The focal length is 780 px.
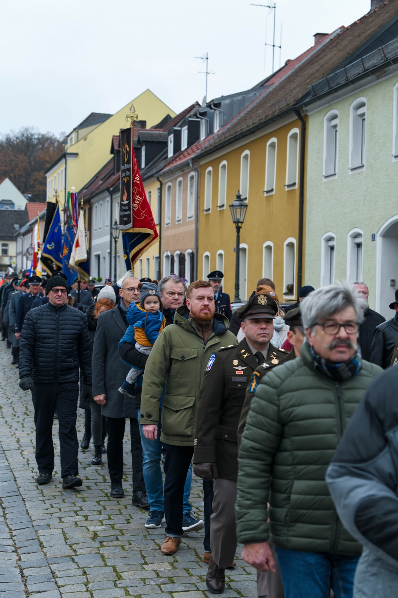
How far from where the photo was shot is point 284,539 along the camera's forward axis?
3053mm

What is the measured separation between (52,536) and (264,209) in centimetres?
1941

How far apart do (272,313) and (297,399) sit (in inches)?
62.0

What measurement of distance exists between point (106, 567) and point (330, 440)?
9.22 feet

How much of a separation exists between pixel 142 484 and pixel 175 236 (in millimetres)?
29273

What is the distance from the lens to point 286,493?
3059mm

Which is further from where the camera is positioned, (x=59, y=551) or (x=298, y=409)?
(x=59, y=551)

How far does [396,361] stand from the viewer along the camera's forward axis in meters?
6.19

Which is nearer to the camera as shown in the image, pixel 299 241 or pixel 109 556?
pixel 109 556

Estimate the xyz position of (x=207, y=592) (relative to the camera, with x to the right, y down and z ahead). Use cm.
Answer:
(6, 181, 484)

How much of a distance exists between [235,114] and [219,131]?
0.99 m

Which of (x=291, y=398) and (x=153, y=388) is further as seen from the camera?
(x=153, y=388)

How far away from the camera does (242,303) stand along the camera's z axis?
16.0 metres

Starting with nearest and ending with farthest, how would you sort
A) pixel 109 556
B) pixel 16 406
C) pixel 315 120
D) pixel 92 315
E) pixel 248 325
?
pixel 248 325 < pixel 109 556 < pixel 92 315 < pixel 16 406 < pixel 315 120

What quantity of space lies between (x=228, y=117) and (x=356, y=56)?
12.7 metres

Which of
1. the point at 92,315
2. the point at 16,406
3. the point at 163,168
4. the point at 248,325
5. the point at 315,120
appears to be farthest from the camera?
the point at 163,168

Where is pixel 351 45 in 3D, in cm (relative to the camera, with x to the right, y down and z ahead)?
(435, -723, 2238)

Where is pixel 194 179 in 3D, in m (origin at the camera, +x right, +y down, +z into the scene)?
(-0.19, -5.03, 33.09)

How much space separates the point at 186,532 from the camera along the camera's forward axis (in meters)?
6.11

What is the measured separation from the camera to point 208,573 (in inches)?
193

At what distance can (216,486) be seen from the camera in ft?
15.9

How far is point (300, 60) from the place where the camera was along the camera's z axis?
30.1 m

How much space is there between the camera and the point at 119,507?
6840mm
